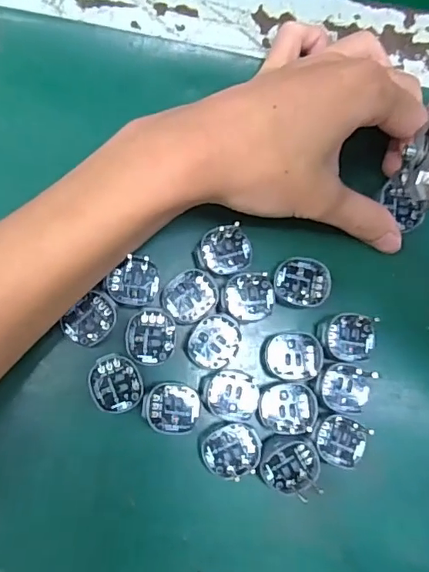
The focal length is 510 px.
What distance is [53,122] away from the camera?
0.28 m

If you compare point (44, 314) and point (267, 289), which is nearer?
point (44, 314)

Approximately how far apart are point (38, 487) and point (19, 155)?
17.5cm

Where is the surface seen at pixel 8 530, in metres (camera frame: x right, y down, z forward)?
(-0.099, 0.118, 0.237)

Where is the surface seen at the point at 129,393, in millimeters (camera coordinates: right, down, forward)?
(-42, 53, 246)

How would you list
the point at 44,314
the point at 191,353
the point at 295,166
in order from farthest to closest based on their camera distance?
the point at 191,353 → the point at 295,166 → the point at 44,314

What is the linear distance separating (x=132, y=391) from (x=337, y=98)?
163mm

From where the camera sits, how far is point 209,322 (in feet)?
0.85

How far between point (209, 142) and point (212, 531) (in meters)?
0.19

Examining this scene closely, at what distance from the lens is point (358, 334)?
26.9 cm

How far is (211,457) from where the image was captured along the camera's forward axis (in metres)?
0.25

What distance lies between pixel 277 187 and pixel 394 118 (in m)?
0.07

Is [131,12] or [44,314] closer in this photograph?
[44,314]

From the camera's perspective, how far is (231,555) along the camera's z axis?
0.25 m

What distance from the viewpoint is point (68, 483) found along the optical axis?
247 millimetres

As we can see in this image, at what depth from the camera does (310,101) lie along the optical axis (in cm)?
22.4

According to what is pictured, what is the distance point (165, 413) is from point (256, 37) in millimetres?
213

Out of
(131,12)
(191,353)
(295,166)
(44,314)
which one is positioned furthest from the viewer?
(131,12)

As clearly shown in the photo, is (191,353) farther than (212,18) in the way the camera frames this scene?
No

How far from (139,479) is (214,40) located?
240mm

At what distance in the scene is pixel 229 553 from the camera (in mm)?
253

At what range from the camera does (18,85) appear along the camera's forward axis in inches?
10.55

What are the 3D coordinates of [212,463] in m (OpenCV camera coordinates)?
(-0.001, 0.086, 0.246)
